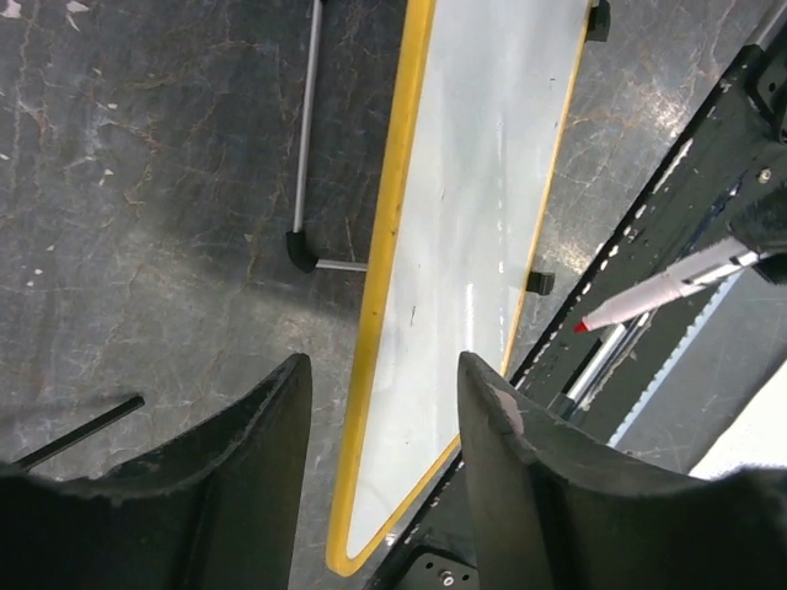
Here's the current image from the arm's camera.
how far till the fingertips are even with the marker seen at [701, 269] That'd be 2.1 centimetres.
